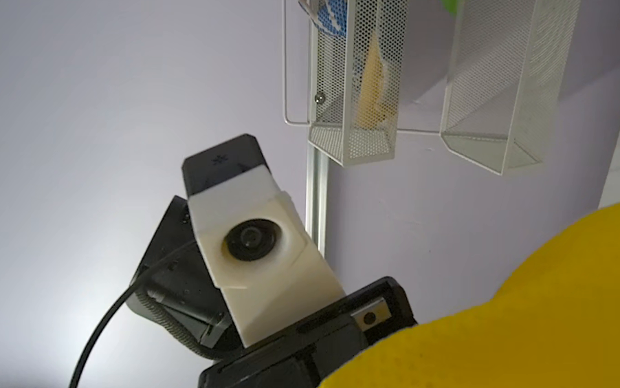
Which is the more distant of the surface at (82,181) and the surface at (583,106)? the surface at (82,181)
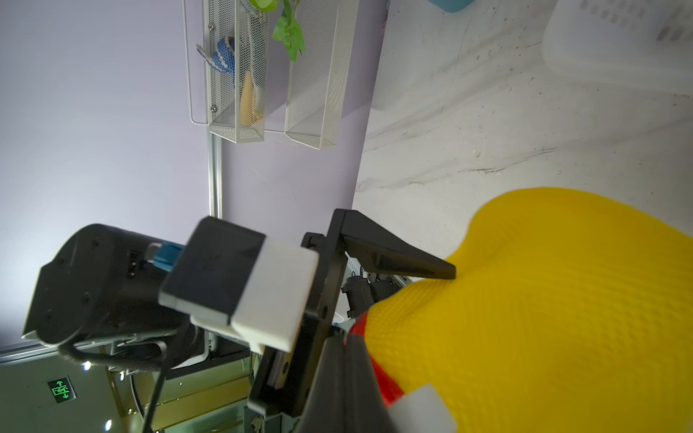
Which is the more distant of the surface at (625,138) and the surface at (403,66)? the surface at (403,66)
